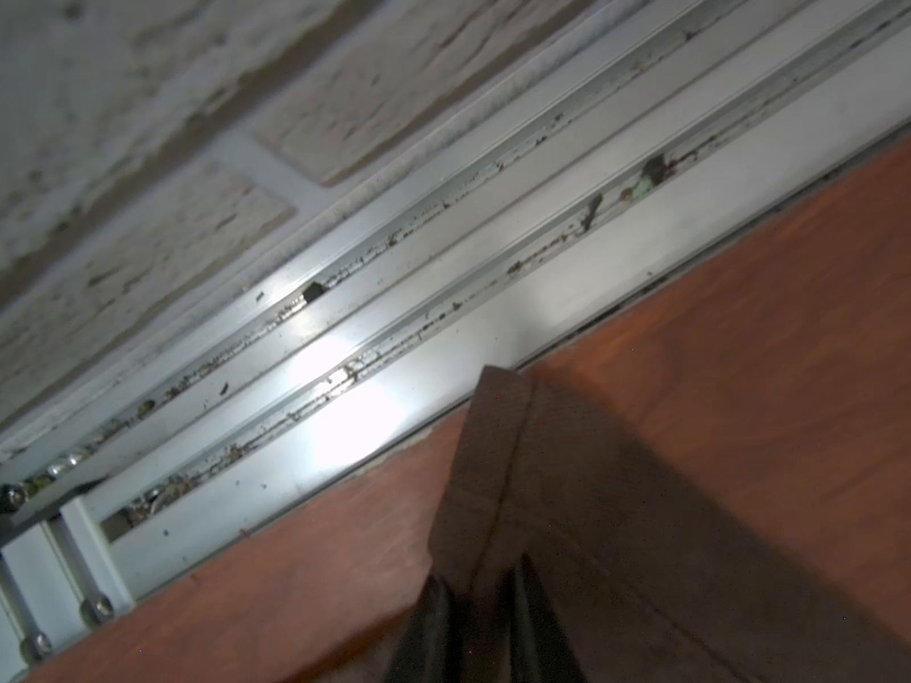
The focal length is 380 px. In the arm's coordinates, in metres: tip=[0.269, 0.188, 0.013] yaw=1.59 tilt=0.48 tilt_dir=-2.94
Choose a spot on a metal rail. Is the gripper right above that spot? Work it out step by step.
Metal rail: pixel (359, 330)
Where the gripper would land: (485, 564)
Offset right in the image ≈ -0.046 m
Offset up in the image ≈ 0.057 m
Image right, in the arm's axes = (cos(yaw), sin(yaw)) = (cos(1.59), sin(1.59)) = (-0.019, 1.000)
Image up, in the arm's axes = (-sin(yaw), cos(yaw)) = (-1.000, -0.019)
Move = offset right × image right + offset up × image up = -0.046 × (-0.019, 1.000) + 0.057 × (-1.000, -0.019) = (-0.056, -0.047) m
New position = tip + move = (0.269, 0.188) + (-0.056, -0.047) = (0.213, 0.141) m
Length of the move = √((-0.056)² + (-0.047)²) = 0.073 m
Lined up (within 0.02 m)? 0.073 ≥ 0.02, so no
